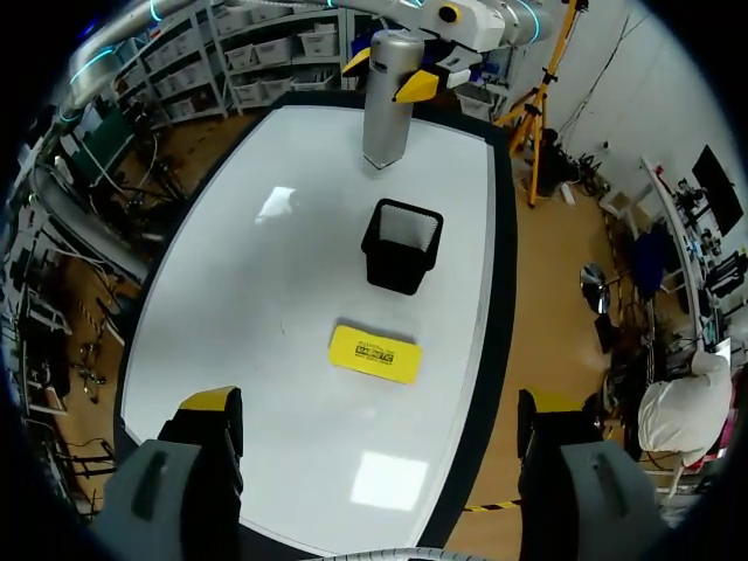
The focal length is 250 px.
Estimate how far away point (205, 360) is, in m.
0.29
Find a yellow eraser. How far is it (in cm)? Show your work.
Location: (367, 353)
Edges: (330, 343), (417, 366)
Size in the image = √((417 − 330)² + (366 − 343)²) = 90 px
Real size ≈ 10.9 cm
Depth = focal length × real size ÷ size in the image = 250 × 10.9 ÷ 90 = 30.3 cm
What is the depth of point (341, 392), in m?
0.29
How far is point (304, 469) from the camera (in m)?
0.25
